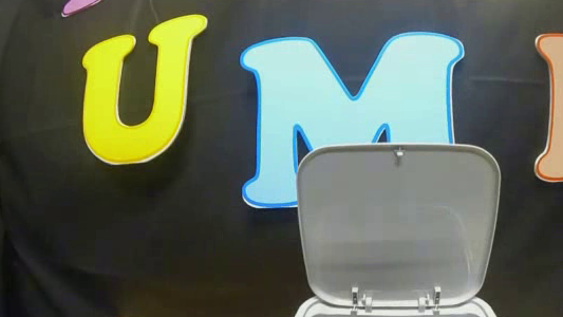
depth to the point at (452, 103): 18 in
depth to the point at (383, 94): 18 in
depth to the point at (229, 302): 23 in
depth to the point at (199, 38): 22 in
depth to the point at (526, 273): 18 in
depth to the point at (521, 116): 17 in
